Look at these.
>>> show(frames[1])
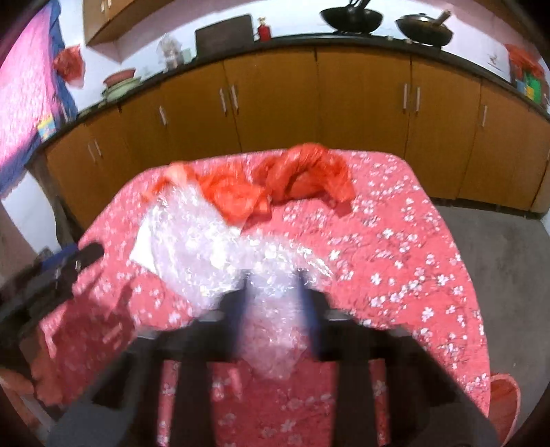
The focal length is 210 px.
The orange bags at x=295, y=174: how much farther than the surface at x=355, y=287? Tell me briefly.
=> 0.069 metres more distance.
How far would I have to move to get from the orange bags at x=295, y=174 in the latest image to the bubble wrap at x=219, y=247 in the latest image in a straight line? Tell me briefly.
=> Around 0.134 metres, point to point.
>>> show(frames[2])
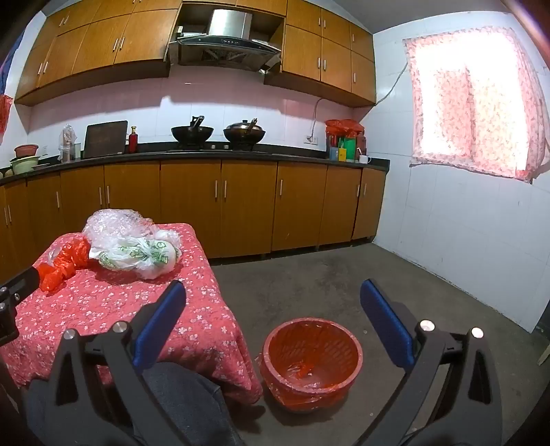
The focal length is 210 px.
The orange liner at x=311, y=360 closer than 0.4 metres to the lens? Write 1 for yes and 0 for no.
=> 0
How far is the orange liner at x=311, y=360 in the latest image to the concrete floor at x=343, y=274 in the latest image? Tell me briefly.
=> approx 0.888 metres
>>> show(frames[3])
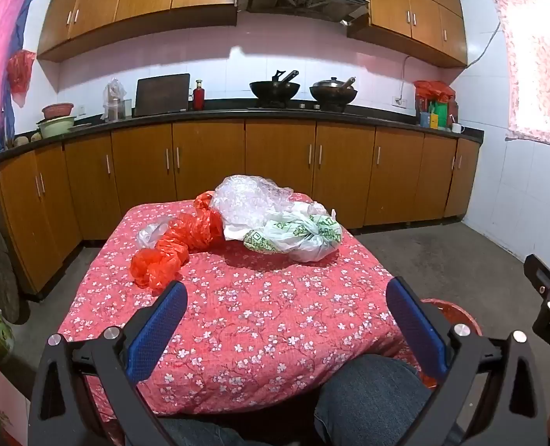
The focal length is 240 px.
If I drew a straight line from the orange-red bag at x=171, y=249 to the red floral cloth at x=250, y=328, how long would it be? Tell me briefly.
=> Best guess: 0.189 metres.
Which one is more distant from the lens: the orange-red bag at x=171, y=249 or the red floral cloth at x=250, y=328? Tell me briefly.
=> Farther: the orange-red bag
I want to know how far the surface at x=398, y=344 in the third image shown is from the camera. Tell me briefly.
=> Maybe 0.290 metres.
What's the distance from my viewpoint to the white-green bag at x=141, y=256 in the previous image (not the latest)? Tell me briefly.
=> Depth: 0.358 metres.
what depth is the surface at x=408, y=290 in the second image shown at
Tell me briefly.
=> It's 1.199 metres away.
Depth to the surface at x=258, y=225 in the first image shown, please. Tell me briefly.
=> Roughly 0.224 metres from the viewpoint.
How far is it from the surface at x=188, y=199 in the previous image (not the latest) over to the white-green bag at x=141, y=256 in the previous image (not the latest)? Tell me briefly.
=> About 0.922 metres.
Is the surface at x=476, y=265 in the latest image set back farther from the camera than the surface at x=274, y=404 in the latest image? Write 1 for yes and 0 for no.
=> 1
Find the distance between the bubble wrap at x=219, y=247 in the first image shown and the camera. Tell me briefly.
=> It's roughly 0.122 metres from the lens.
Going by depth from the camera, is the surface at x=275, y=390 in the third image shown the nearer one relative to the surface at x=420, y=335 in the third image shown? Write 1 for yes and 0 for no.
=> 0
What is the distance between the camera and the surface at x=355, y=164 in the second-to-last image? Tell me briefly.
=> About 1.640 metres from the camera.
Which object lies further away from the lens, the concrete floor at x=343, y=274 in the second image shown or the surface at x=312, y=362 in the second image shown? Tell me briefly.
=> The concrete floor at x=343, y=274 in the second image shown, it's more distant.
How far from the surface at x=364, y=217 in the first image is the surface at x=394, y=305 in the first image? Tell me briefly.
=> I'd say 0.102 metres.
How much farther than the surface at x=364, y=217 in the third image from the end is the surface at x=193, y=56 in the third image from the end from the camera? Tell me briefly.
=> About 0.828 metres further away.
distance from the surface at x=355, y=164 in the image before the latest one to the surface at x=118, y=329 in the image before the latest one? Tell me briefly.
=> 1.832 metres
